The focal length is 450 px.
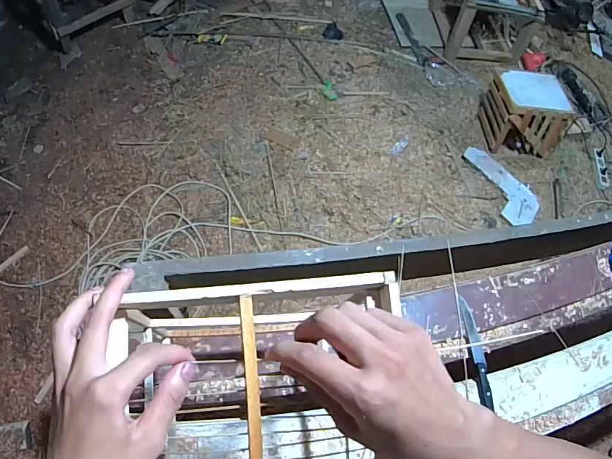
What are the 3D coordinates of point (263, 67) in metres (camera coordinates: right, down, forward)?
(-0.145, -0.630, 1.671)

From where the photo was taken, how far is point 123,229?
1.311 m

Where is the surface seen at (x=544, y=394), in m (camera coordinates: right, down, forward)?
(0.438, 0.280, 0.664)

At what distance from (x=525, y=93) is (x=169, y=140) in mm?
1237

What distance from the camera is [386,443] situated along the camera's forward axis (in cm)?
25.0

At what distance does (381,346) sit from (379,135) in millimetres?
1399

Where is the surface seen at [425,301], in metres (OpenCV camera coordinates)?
(0.202, 0.116, 0.713)

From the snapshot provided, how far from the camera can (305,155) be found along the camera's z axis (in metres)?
1.495

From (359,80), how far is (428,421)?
5.231 feet

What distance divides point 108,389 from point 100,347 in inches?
1.32

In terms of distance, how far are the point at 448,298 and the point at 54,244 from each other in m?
1.187

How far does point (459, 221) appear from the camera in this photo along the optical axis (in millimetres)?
1447

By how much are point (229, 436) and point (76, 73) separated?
5.568ft

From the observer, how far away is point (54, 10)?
159.7 cm

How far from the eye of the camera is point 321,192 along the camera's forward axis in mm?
1447

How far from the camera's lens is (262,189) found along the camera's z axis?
1.430 meters

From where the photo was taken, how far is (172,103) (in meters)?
1.557

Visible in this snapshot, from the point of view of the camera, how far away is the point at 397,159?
153.5 cm
